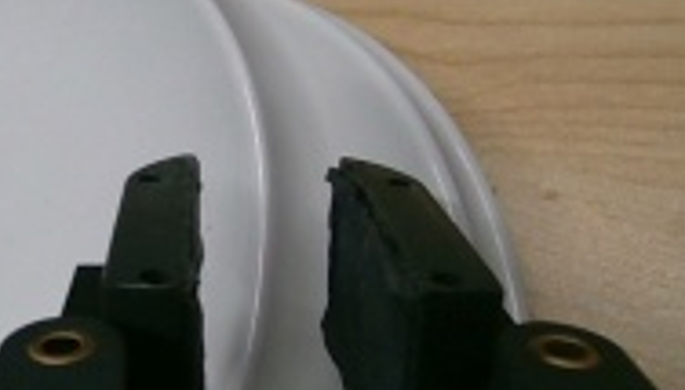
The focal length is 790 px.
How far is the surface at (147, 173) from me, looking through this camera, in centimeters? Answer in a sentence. The depth of the surface at (147, 173) is 9.7 centimeters.
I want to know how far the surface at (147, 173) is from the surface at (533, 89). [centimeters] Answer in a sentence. Taking depth into account, the surface at (147, 173) and the surface at (533, 89) are 8.3 centimeters apart.
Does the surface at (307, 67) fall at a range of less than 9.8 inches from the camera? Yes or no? yes
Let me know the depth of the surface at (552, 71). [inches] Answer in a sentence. From the lens, the surface at (552, 71) is about 6.1 inches away.
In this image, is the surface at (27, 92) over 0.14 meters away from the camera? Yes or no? yes
